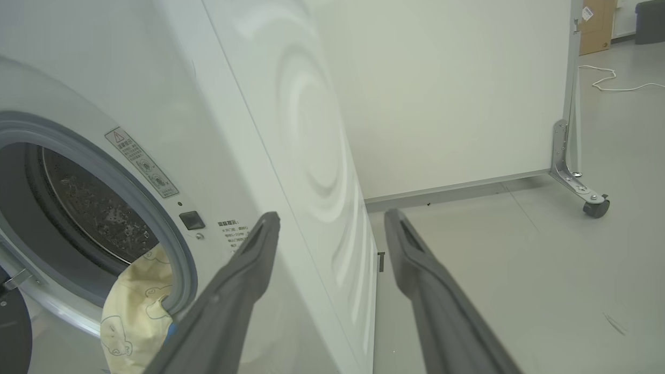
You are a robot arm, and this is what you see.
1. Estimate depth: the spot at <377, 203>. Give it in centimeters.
101.0 centimeters
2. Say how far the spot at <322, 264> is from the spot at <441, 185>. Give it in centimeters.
66.2 centimeters
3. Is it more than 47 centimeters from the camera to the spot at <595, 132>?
yep
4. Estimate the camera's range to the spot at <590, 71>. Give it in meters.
1.652 meters
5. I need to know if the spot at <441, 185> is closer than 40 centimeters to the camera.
nope
